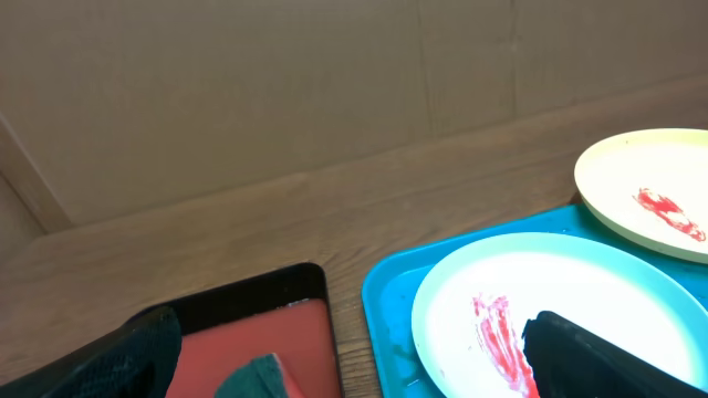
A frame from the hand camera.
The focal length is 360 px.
Side of the yellow-green plate at <653, 188> with respect to the end effector: left or right?
[A] right
[B] left
A
How much more forward travel do the fingers need to be level with the tray at <387, 304>?
[A] 6.8 inches
[B] 11.2 inches
A
If I'm looking through this camera, how far away is the light-blue plate at <553, 299>?
[A] 11.1 inches
[B] 20.4 inches
A
Does the light-blue plate at <553, 299> sit on the left-hand side of the gripper in this picture?
[A] Yes
[B] No
B
Suppose you drive the end effector forward by 7 inches. Would you still come up short of the yellow-green plate at <653, 188>?
[A] No
[B] Yes
B
